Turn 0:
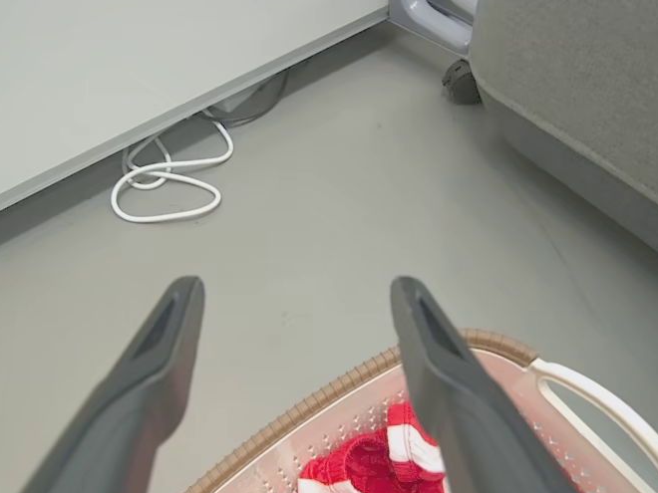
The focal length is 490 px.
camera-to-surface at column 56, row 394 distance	19.3 inches
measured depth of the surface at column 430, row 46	31.4 inches
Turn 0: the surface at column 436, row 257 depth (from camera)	21.8 inches
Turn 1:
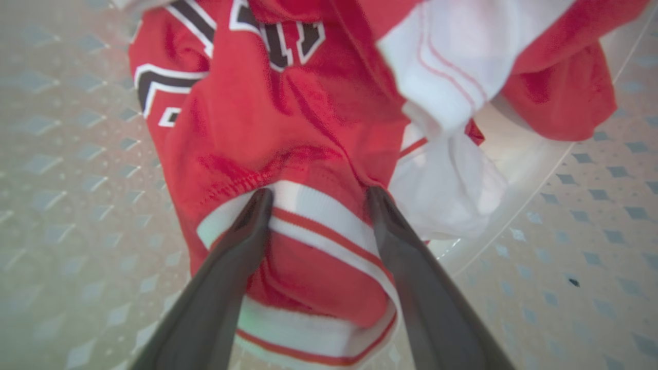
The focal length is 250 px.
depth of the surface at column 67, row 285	3.3 inches
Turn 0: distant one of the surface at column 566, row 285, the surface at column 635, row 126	the surface at column 566, row 285
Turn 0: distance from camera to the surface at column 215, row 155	27.1 inches
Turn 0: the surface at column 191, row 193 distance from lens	25.5 inches
